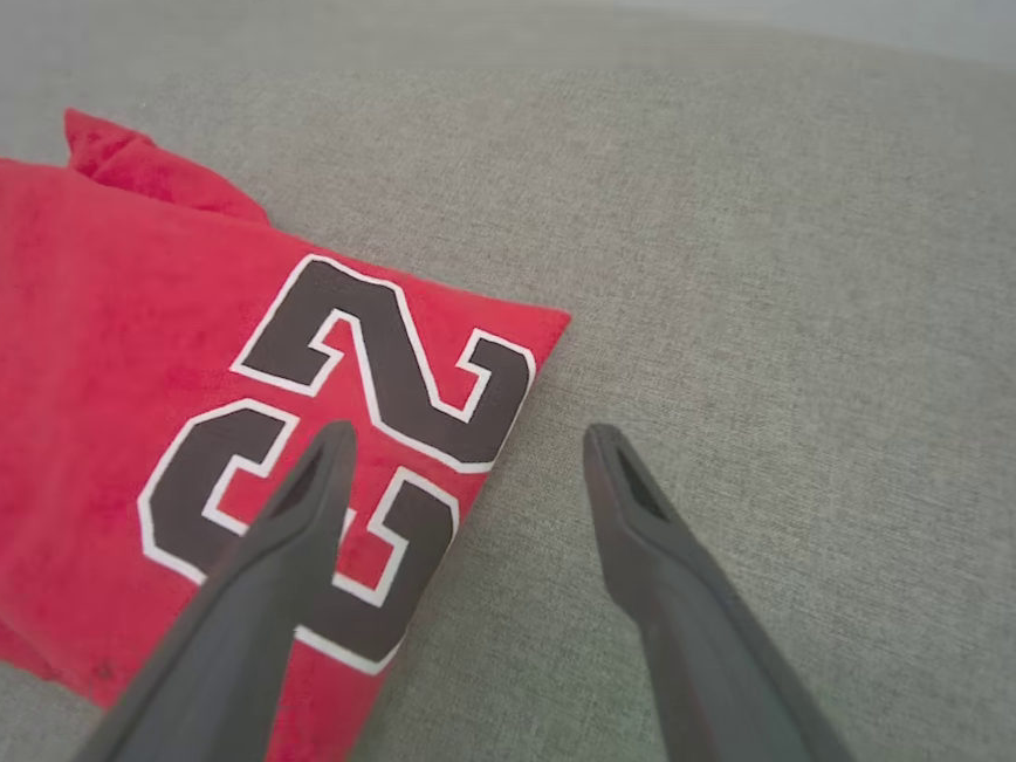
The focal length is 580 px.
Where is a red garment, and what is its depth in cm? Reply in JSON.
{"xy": [149, 342], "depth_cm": 16.5}
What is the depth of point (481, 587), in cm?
16.1
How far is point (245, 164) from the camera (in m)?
0.26
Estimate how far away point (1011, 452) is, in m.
0.16
